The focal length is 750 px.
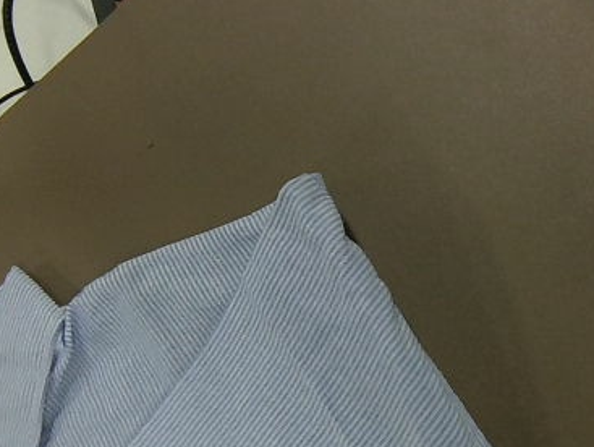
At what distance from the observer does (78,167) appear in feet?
1.353

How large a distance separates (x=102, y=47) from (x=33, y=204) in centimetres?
9.3

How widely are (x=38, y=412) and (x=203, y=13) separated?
0.219 m

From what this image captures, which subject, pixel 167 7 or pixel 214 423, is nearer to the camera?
pixel 214 423

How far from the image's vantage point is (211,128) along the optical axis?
1.250 ft

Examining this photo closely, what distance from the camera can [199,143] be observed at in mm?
382

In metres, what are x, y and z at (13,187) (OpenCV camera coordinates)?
(-0.156, -0.019, 0.429)

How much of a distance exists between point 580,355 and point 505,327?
31mm

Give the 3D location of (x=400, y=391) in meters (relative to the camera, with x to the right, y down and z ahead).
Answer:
(0.042, 0.067, 0.295)

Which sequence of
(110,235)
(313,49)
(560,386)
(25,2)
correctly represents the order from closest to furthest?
(560,386), (313,49), (110,235), (25,2)

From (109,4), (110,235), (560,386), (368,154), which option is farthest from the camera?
(109,4)

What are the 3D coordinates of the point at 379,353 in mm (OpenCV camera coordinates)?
(33, 53, 297)

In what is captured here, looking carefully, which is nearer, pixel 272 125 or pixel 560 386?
pixel 560 386

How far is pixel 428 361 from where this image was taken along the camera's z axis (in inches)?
11.51

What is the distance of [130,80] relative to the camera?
407 millimetres

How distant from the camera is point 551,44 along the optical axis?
1.033 feet

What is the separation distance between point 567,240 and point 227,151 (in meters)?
0.168

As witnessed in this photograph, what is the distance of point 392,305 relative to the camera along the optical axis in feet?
0.988

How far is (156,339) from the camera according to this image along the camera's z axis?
0.369m

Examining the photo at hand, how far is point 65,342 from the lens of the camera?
0.385 metres

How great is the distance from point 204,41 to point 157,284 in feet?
0.411

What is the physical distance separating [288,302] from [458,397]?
0.082 meters
